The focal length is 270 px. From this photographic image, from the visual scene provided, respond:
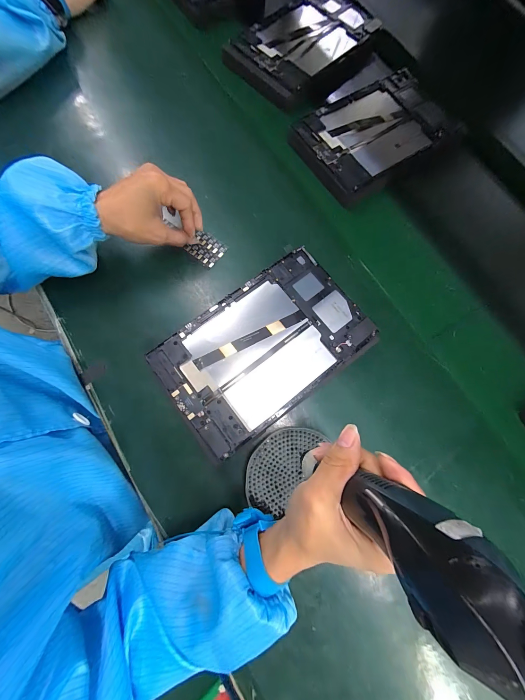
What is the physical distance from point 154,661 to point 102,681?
0.036m

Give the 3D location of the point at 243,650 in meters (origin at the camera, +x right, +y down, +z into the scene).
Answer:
(-0.014, 0.223, 0.200)

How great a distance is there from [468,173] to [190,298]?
0.567m

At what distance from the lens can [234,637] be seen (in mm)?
196

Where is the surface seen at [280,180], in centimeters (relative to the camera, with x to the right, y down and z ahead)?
(2.8, -26.5, 42.1)

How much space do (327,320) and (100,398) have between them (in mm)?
289

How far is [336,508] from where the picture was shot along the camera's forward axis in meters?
0.181

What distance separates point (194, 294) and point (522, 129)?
0.803 m

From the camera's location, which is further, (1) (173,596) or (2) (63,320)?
(2) (63,320)

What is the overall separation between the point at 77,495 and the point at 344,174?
0.508 metres

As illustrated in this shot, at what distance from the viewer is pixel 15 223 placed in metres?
0.261

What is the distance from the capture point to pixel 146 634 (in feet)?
0.749

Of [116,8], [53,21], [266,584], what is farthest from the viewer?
[116,8]

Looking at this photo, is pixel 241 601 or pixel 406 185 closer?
pixel 241 601

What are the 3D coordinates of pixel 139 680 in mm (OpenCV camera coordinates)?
(-101, 270, 220)

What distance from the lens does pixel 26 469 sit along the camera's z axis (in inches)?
8.10

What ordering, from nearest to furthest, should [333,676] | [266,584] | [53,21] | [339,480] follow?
[339,480], [266,584], [333,676], [53,21]

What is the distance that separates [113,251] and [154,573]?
1.209 feet

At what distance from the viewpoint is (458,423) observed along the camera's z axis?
0.324 meters

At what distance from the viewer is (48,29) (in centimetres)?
39.0

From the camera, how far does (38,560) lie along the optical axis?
0.214 meters

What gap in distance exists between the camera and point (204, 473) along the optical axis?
12.59 inches
